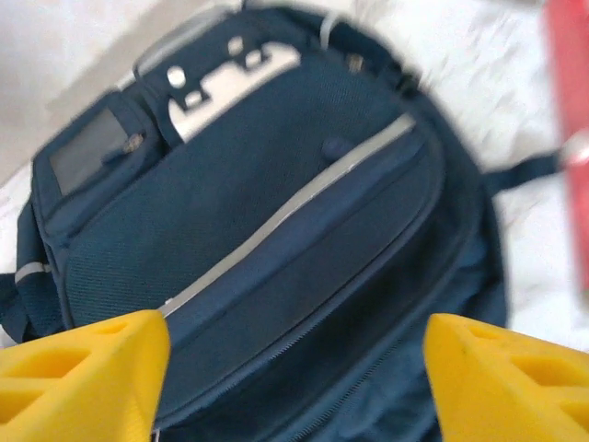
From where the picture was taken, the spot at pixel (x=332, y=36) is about 348 mm away.
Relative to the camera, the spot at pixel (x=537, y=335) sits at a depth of 270 mm.
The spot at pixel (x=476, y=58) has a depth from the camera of 387 mm.
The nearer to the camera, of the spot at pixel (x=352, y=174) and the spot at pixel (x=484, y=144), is the spot at pixel (x=352, y=174).
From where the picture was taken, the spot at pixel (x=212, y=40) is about 338 mm away.
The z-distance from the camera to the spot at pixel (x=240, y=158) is 236 mm.
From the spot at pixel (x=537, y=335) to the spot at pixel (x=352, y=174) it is 203 mm.
